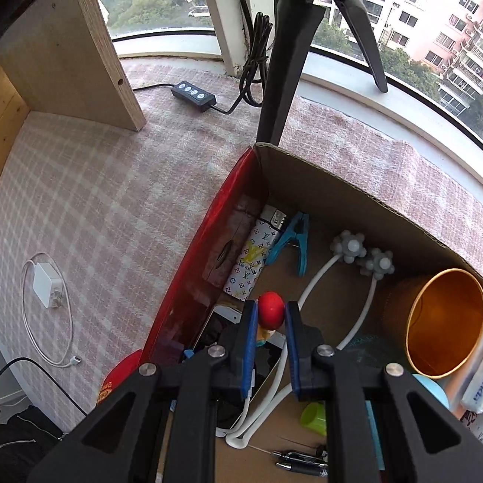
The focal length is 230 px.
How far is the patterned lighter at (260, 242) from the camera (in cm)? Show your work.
Actual span ~ 7.7 cm
Edges: (233, 296), (277, 209)
Span in the image = sqrt((277 - 233)**2 + (296 - 209)**2) = 97 px
Depth = focal length * actual span / span in the image = 230 * 7.7 / 97 = 18.3 cm
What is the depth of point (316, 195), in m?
0.134
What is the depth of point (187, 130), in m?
0.203
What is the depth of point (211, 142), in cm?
20.0
